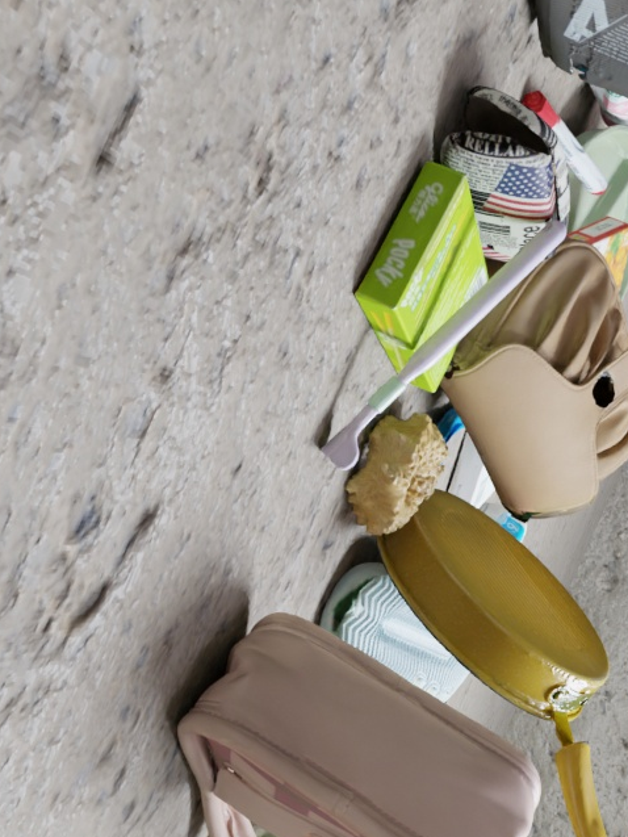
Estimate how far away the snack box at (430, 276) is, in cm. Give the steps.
Opposite edges: (466, 178), (382, 349)
Actual size across the view ≈ 11.1 cm
Apparent size = sqrt((466 - 382)^2 + (349 - 178)^2) = 191 px
Focal length ≈ 1210 px
Depth = focal length * actual size / apparent size = 1210 * 11.1 / 191 = 70.3 cm
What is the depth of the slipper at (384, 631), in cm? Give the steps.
Opposite edges: (332, 588), (469, 675)
Actual size across the view ≈ 12.6 cm
Apparent size = sqrt((469 - 332)^2 + (675 - 588)^2) = 162 px
Depth = focal length * actual size / apparent size = 1210 * 12.6 / 162 = 94.1 cm
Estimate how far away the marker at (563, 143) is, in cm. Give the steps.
Opposite edges: (528, 92), (603, 194)
Actual size across the view ≈ 8.7 cm
Apparent size = sqrt((603 - 528)^2 + (194 - 92)^2) = 127 px
Depth = focal length * actual size / apparent size = 1210 * 8.7 / 127 = 82.9 cm
